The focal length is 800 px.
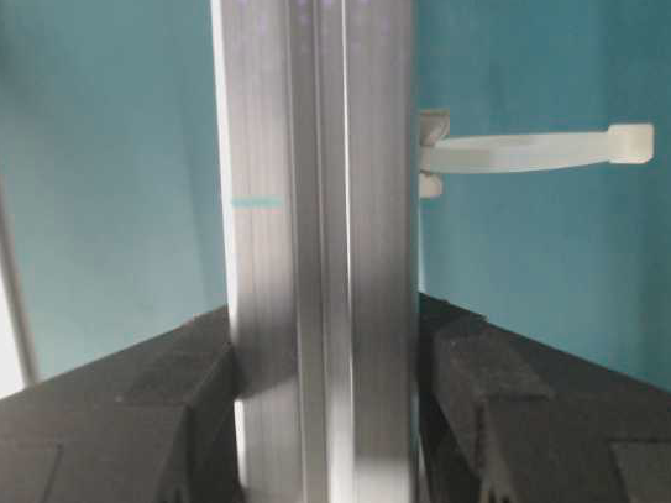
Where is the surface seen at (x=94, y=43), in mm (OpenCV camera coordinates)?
(-153, -132, 510)

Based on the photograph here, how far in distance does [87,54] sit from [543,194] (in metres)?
0.30

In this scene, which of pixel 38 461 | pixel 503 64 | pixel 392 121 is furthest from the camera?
pixel 503 64

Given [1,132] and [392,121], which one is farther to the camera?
[1,132]

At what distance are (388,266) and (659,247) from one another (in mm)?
448

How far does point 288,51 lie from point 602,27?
42.6cm

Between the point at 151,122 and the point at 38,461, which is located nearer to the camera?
the point at 38,461

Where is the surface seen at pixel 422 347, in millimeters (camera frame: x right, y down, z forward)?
(13, 15, 124)

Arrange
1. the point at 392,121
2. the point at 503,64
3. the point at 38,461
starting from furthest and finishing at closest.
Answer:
1. the point at 503,64
2. the point at 392,121
3. the point at 38,461

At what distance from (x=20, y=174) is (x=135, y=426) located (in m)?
0.50

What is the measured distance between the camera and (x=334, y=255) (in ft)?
0.39

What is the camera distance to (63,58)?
20.24 inches

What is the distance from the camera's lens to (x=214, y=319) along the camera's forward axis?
0.418 feet

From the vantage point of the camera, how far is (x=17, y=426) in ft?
0.27

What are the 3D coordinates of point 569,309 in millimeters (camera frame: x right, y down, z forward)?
(155, 39, 534)

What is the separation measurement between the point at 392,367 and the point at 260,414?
2.1 centimetres

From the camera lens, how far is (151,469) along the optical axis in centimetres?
7.5

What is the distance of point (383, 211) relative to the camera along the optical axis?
11.8 centimetres

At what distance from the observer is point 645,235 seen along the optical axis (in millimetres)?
518

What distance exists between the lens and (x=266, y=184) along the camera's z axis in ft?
0.38

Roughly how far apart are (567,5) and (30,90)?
34.3 cm

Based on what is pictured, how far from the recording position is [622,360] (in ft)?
1.77
